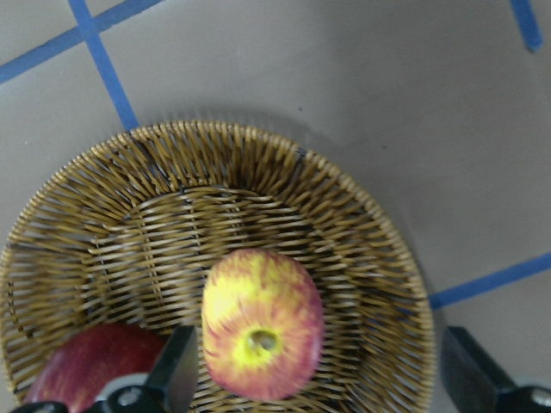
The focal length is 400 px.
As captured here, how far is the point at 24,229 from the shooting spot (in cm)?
23.2

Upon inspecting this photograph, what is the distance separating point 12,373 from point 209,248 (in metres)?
0.135

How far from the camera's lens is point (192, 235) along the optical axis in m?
0.251

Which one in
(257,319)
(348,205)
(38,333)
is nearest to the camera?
(257,319)

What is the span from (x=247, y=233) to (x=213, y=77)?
0.320 feet

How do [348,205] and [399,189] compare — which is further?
[399,189]

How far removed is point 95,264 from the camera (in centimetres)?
25.5

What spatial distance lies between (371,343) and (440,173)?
0.369ft

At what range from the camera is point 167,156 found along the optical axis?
224mm

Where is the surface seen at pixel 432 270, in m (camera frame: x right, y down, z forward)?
(0.093, 0.040, 0.250)

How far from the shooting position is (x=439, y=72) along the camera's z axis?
231mm

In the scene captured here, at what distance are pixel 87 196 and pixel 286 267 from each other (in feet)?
0.404

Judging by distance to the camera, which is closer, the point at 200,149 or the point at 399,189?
the point at 200,149

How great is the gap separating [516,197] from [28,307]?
298 mm

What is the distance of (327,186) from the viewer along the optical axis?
8.43 inches

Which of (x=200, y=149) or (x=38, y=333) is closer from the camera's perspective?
(x=200, y=149)

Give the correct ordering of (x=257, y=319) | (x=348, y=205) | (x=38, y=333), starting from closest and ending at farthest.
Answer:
(x=257, y=319), (x=348, y=205), (x=38, y=333)

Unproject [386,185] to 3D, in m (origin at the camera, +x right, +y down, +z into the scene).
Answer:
(0.063, -0.013, 0.243)

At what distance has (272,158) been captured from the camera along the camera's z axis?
0.712ft

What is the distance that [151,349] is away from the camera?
231 mm

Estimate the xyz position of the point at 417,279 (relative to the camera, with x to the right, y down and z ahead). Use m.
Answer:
(0.073, 0.040, 0.219)

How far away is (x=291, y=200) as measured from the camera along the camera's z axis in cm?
23.6

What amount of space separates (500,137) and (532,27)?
0.062 meters
